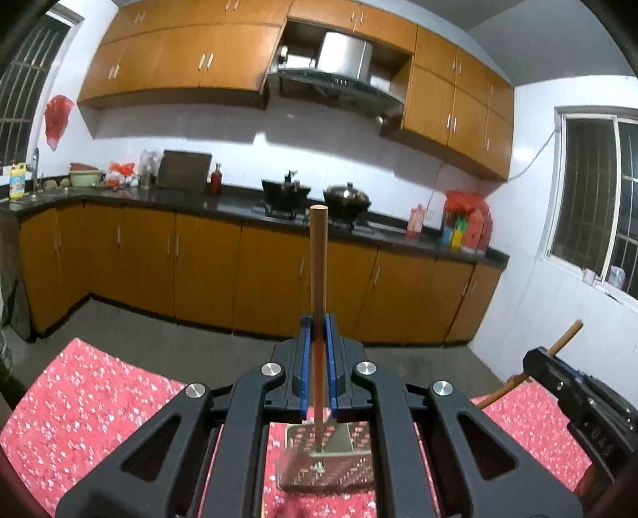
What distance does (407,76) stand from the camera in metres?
1.266

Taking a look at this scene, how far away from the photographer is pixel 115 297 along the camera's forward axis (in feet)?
3.970

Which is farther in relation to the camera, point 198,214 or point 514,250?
point 514,250

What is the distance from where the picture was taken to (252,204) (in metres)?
1.498

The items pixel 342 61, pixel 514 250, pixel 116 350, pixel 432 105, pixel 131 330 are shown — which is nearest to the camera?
pixel 116 350

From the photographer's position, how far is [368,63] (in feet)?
4.033

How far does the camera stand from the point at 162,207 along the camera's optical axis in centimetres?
110.3

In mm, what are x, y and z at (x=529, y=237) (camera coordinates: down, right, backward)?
(-162, 1584, -1335)

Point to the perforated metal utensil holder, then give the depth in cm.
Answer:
[325, 464], 17.2 cm

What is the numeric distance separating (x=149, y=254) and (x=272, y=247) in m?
0.731

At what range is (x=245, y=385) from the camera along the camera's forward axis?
6.8 centimetres

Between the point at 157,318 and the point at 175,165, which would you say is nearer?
the point at 157,318

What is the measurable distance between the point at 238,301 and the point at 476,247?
1.791 meters

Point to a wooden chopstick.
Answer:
(318,259)

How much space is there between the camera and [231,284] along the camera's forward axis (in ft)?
4.251

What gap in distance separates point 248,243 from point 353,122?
3.934 ft

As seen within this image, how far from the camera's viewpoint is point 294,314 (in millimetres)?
1410

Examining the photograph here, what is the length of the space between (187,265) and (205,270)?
0.369ft

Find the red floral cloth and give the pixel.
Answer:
(100, 407)

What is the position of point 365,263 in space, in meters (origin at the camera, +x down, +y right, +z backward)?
(0.028, 0.265, -1.365)
